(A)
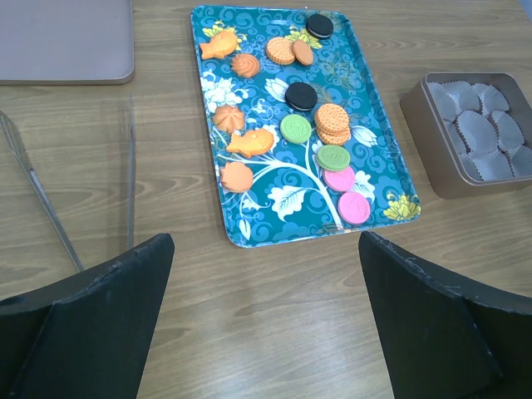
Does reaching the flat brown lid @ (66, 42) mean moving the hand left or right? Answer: left
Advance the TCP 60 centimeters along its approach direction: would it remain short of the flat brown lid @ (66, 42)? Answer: No
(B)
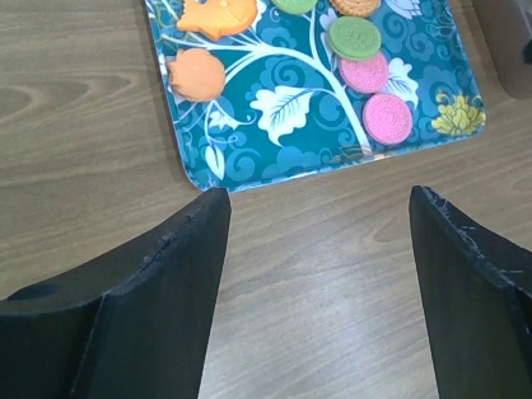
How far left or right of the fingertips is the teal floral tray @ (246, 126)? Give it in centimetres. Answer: left 5.5
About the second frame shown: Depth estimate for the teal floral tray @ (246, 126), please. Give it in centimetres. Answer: 36.9
